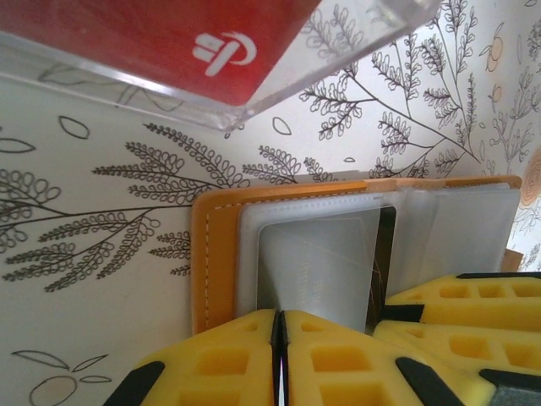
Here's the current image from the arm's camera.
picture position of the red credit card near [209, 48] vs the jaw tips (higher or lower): higher
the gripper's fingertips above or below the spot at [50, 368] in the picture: above
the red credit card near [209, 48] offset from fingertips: 1.3 cm to the left / 7.1 cm up / 0.7 cm back
